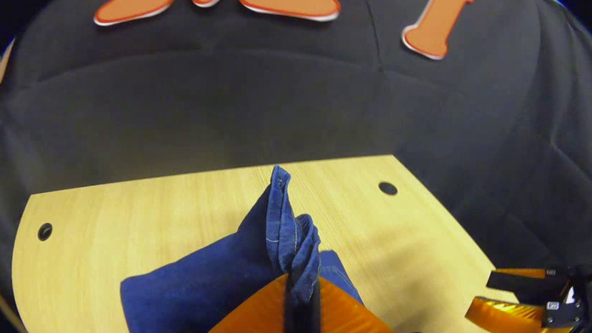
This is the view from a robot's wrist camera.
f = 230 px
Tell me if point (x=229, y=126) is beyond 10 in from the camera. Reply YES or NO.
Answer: YES
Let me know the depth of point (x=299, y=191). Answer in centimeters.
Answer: approx. 51.0 cm
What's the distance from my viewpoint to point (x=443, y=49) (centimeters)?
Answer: approx. 40.3 cm
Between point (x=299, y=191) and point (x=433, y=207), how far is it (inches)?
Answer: approx. 15.2 in
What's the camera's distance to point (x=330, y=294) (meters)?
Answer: approx. 0.111 m
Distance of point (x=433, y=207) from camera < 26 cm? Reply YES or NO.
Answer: NO
